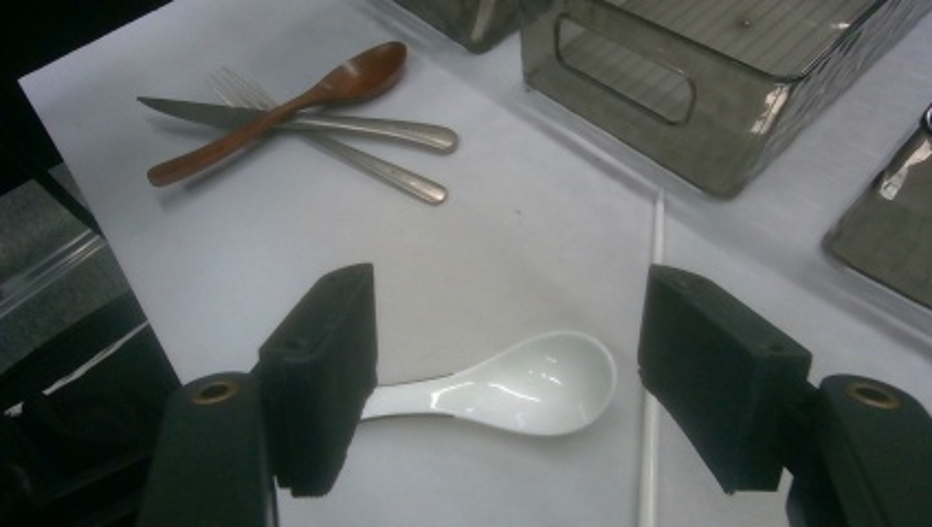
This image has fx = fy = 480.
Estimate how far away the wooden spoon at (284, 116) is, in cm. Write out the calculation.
Actual size ≈ 17.8 cm
Edge pixels: (151, 183), (405, 56)
Size in pixels = sqrt((405 - 151)^2 + (183 - 56)^2) = 284 px
Depth = focal length * actual size / size in pixels = 480 * 17.8 / 284 = 30.1 cm
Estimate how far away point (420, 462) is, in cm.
20.2
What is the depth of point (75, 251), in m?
1.22
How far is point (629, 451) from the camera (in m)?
0.19
